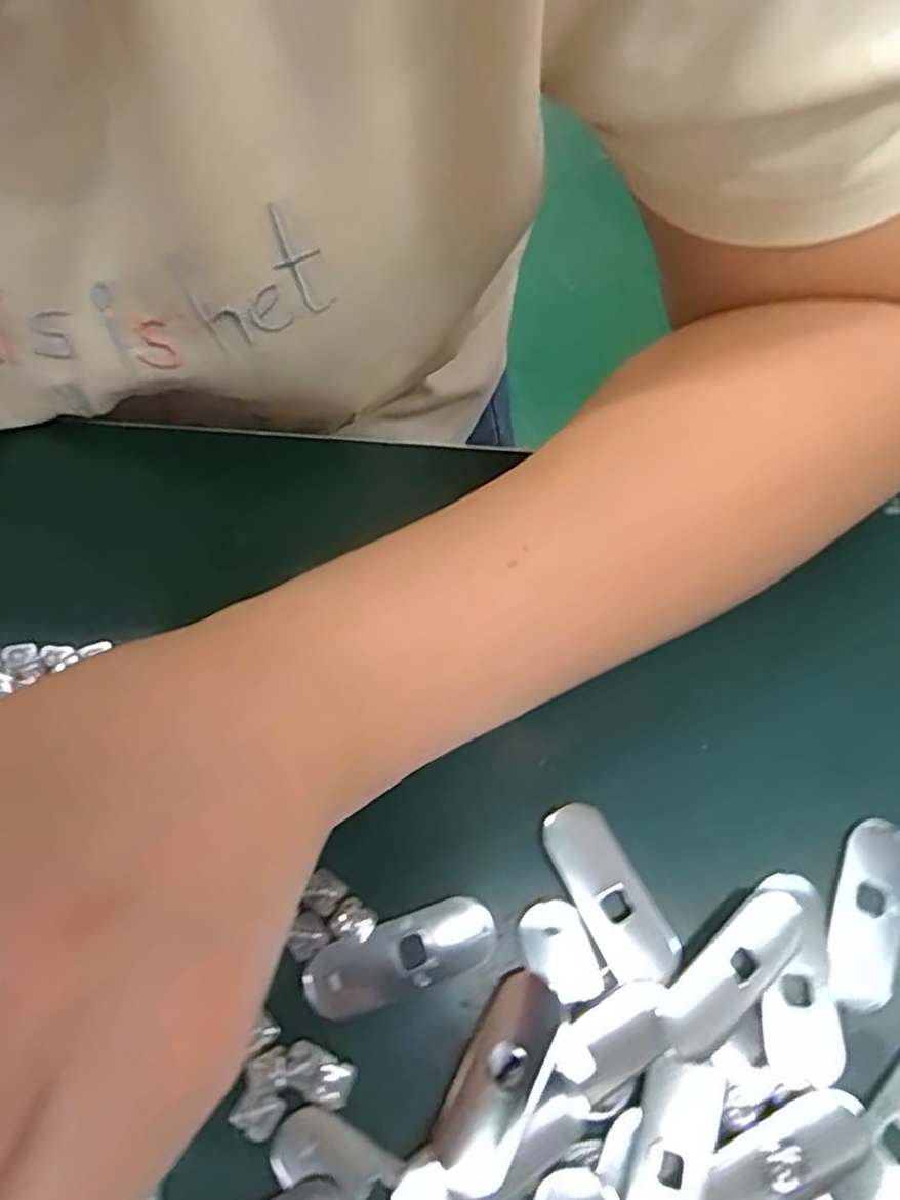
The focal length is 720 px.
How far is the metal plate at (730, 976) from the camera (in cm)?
19.2
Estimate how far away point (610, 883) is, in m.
0.197
